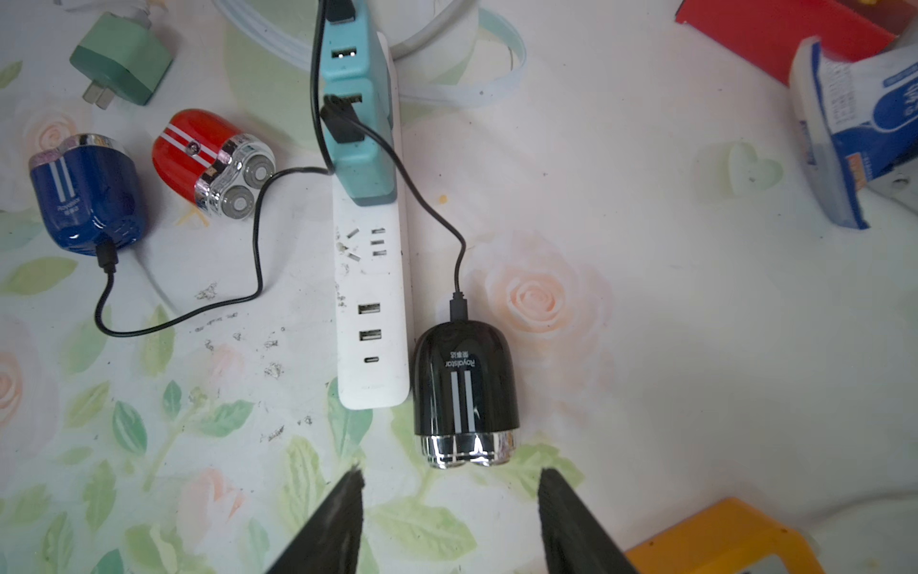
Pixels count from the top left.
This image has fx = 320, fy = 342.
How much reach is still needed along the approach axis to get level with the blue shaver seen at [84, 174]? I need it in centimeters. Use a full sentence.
The along-axis distance from the fingertips to the blue shaver seen at [84, 174] works out to 15.2 cm.
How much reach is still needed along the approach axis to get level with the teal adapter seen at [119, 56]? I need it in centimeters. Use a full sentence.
The along-axis distance from the fingertips to the teal adapter seen at [119, 56] works out to 21.2 cm.
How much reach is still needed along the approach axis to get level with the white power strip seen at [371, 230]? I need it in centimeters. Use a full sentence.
The along-axis distance from the fingertips to the white power strip seen at [371, 230] works out to 12.5 cm.
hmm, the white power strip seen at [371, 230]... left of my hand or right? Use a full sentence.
Aligning the TCP with the white power strip seen at [371, 230] requires a shift to the left.
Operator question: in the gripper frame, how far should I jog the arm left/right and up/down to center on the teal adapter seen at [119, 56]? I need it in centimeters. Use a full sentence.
The in-plane displacement from the gripper axis to the teal adapter seen at [119, 56] amounts to 23.7 cm to the left and 13.1 cm up.
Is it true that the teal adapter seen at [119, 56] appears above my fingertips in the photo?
Yes.
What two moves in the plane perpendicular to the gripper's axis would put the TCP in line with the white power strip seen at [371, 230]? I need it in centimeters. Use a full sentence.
The sideways and vertical offset from the gripper's axis to the white power strip seen at [371, 230] is 4.9 cm to the left and 3.7 cm up.
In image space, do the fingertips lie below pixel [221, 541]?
No.
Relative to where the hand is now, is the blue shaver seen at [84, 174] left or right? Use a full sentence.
For alignment with the blue shaver seen at [84, 174], the direction of travel is left.
